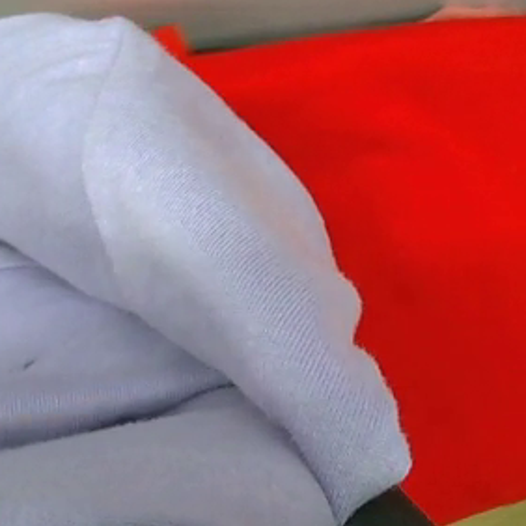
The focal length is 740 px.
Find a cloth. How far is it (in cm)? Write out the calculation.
Pixel: (469, 153)
Edges: (398, 26), (518, 498)
Apparent span = sqrt((518 - 398)**2 + (498 - 26)**2) = 487 px
True span ~ 19.4 cm
Distance from the camera = focal length * true span / apparent span = 740 * 19.4 / 487 = 29.5 cm
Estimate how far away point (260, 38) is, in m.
0.32
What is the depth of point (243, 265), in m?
0.12
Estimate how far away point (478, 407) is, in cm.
28.6
